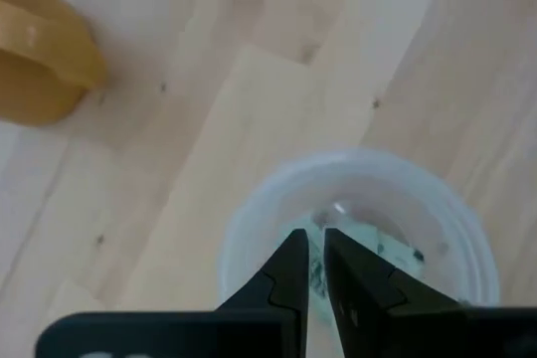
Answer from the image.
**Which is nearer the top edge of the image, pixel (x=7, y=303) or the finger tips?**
The finger tips.

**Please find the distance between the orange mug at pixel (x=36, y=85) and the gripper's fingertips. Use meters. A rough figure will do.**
Roughly 0.19 m.

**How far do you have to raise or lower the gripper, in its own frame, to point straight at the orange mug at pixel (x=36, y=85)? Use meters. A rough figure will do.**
Up by 0.04 m.

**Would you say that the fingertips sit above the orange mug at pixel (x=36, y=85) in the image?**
No.

